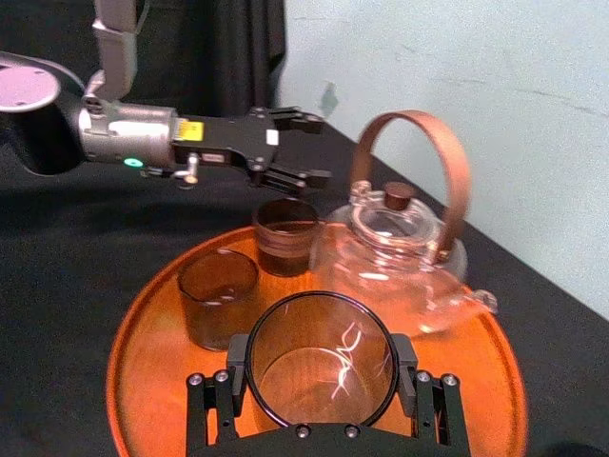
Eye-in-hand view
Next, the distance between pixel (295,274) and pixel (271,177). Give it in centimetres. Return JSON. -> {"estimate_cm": 10.9}
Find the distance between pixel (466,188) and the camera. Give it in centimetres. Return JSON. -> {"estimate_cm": 26.1}
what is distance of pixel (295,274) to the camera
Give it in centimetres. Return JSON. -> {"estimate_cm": 39.8}
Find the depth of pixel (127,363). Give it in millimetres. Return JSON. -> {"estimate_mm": 301}
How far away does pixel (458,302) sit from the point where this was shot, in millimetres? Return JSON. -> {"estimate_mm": 289}
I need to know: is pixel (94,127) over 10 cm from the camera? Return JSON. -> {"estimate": true}
